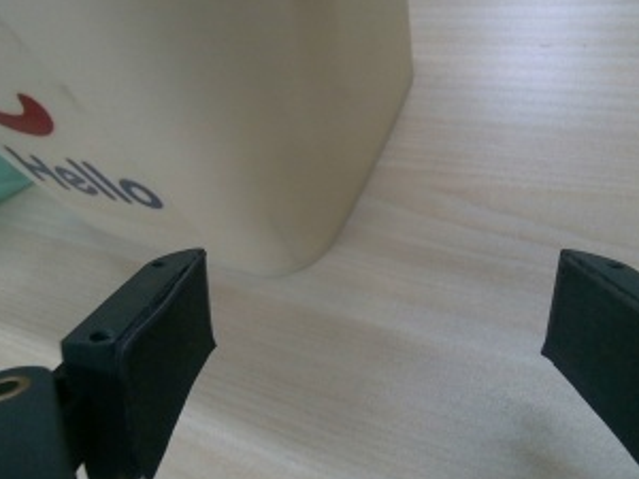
Does point [260, 173] sit beyond the 74 mm mark from the camera? Return a boolean. true
Does point [226, 305] sit beyond the 100 mm mark from the camera? Return a boolean. true
Does point [282, 311] sit beyond the 87 mm mark from the camera? Return a boolean. true
Does point [260, 35] sit beyond the 50 mm mark from the camera? Return a boolean. true
Does point [433, 86] sit beyond the 300 mm mark from the camera? Return a boolean. false
